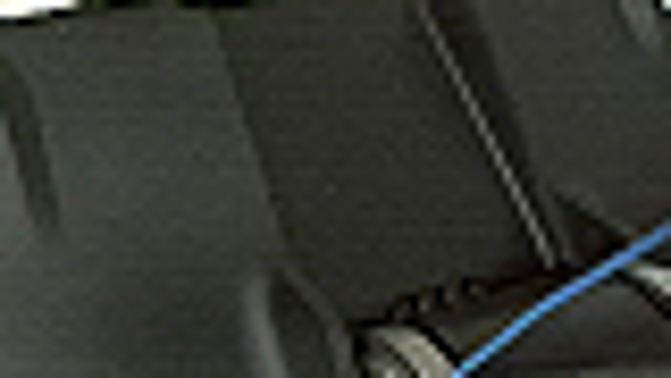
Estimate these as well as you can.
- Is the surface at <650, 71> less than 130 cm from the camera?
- Yes
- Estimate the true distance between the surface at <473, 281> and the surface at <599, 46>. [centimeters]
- Approximately 20.6 cm
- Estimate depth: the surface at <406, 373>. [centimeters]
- Approximately 36.9 cm
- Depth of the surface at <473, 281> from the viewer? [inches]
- Approximately 20.4 in
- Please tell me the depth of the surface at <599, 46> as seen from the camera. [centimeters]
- Approximately 58.6 cm
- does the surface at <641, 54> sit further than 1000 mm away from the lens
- No
